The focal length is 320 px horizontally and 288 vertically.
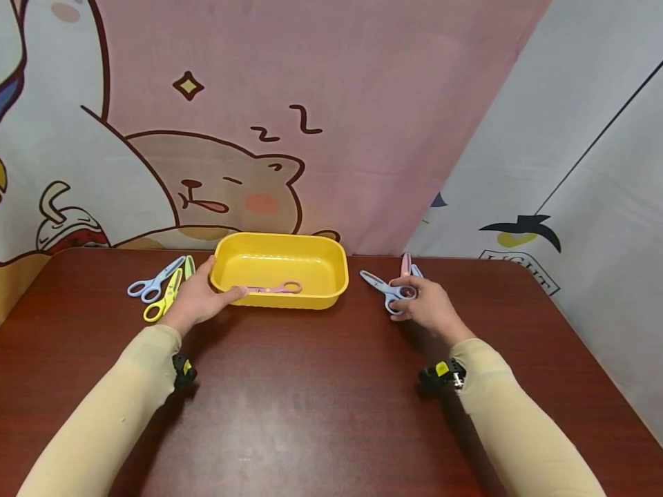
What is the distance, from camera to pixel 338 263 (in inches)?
25.91

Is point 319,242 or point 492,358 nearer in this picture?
point 492,358

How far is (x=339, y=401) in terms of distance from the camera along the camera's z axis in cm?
48.4

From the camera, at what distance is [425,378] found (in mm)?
484

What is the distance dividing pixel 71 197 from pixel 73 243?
14.6 centimetres

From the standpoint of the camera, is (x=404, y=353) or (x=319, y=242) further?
(x=319, y=242)

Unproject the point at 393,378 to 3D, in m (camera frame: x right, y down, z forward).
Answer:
(0.096, 0.226, 0.527)

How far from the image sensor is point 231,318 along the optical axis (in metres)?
0.55

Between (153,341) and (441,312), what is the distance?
1.295 ft

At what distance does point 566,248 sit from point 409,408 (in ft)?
1.54

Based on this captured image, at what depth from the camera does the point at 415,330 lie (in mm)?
606

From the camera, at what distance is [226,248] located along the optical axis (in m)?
0.61

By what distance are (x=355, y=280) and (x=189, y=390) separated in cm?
37.3

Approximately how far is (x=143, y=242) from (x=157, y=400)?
41.5cm

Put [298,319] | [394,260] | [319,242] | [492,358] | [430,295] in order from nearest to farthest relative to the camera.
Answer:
1. [492,358]
2. [430,295]
3. [298,319]
4. [319,242]
5. [394,260]

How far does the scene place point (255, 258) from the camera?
62.9 centimetres

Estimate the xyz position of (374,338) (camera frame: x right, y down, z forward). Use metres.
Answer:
(0.073, 0.173, 0.578)

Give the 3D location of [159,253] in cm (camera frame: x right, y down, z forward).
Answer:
(-37.2, 1.3, 65.8)

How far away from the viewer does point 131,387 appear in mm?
322

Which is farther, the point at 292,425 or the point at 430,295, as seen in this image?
the point at 430,295

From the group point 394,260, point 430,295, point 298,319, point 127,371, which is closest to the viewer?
point 127,371

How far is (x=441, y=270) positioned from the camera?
0.77 meters

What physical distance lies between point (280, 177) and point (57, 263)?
48.8 centimetres
